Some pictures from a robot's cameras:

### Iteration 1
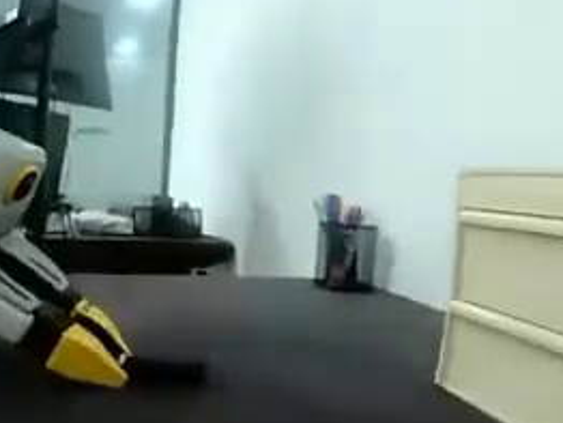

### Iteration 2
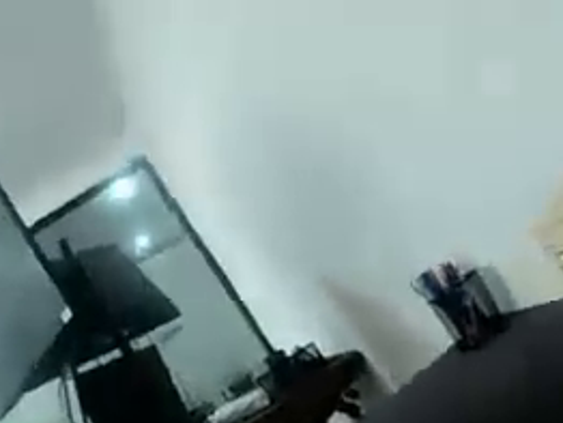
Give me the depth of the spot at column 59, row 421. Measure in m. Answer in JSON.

{"result_m": 2.212}

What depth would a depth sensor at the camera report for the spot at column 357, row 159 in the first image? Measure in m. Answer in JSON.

{"result_m": 0.790}

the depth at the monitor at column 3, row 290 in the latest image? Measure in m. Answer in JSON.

{"result_m": 0.659}

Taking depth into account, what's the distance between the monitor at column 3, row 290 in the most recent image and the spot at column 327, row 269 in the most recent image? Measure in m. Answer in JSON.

{"result_m": 0.850}

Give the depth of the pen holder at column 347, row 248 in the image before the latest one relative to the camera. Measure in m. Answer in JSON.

{"result_m": 0.668}

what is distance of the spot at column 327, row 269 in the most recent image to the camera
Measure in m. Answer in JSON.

{"result_m": 1.261}

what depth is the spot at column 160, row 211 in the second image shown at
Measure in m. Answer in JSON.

{"result_m": 2.666}

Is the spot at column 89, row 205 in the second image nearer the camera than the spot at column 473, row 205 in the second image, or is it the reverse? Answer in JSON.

{"result": "spot at column 473, row 205 in the second image"}

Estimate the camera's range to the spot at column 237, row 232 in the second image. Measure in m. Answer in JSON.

{"result_m": 1.890}

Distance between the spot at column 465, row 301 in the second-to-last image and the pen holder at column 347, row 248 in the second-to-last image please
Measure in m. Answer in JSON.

{"result_m": 0.390}

